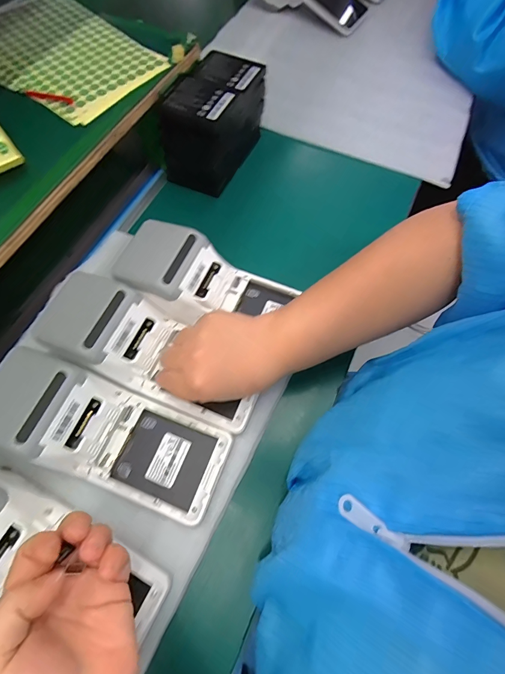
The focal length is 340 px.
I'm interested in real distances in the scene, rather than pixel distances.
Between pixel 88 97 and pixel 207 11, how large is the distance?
150.2 cm

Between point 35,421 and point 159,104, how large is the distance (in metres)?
0.332

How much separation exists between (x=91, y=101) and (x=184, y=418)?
1.057 feet

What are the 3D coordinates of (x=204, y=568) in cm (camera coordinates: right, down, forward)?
(-6.8, 32.8, 48.5)

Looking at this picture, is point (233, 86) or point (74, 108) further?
point (233, 86)

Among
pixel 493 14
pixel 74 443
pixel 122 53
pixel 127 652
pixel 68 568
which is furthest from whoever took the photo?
pixel 493 14

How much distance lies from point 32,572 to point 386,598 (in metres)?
0.195

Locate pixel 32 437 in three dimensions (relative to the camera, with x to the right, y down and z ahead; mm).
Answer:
(-166, 76, 260)

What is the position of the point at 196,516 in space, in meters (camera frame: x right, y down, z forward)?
(-0.045, 0.145, 0.277)

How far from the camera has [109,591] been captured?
22.1 centimetres

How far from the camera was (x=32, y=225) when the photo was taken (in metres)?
0.291

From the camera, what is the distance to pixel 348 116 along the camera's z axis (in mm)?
480

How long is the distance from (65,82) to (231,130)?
0.566 ft

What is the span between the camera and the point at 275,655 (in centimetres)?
21.4

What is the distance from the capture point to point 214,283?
13.12 inches

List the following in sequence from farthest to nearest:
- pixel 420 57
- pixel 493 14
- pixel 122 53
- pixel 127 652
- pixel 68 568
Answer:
pixel 420 57 → pixel 493 14 → pixel 122 53 → pixel 68 568 → pixel 127 652

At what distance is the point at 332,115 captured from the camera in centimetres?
49.1

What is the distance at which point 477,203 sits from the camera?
0.247 meters

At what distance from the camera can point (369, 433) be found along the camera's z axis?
0.685 ft

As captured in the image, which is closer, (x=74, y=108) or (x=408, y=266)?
(x=408, y=266)

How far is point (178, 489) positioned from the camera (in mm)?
292

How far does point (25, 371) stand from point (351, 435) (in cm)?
26.4

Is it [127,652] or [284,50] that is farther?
[284,50]
